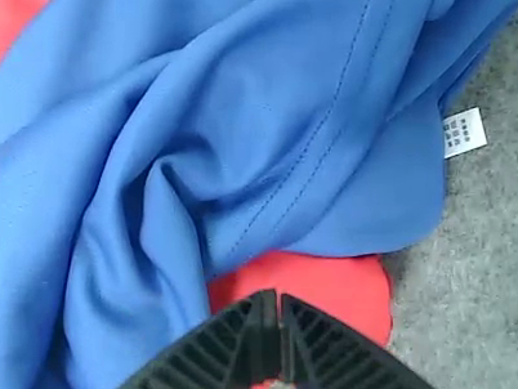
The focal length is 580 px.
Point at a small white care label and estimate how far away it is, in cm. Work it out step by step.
Position in the image: (463, 128)
Opposite edges: (445, 138), (482, 126)
Span in the image = √((482 - 445)² + (138 - 126)²) = 39 px
True span ≈ 1.3 cm
Depth = focal length · true span / span in the image = 580 · 1.3 / 39 = 19.3 cm
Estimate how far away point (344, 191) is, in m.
0.19
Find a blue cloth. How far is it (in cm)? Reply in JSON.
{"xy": [231, 90], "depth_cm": 17.7}
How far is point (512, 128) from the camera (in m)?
0.22
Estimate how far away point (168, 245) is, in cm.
17.6
